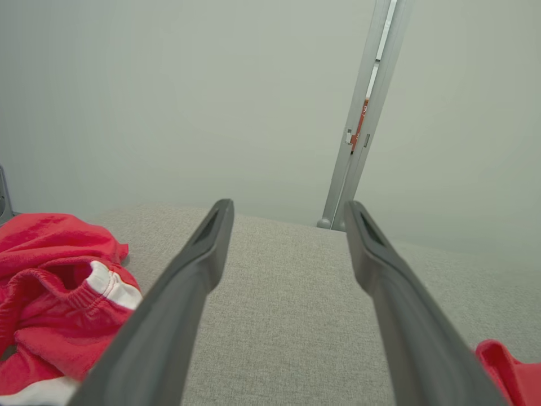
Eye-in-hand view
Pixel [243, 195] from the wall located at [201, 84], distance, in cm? 31.4
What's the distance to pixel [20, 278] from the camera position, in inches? 7.7
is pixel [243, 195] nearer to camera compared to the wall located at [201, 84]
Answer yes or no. No
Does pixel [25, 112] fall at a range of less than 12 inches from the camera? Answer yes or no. No
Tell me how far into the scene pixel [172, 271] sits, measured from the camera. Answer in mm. 75
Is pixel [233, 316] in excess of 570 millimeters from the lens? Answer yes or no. No
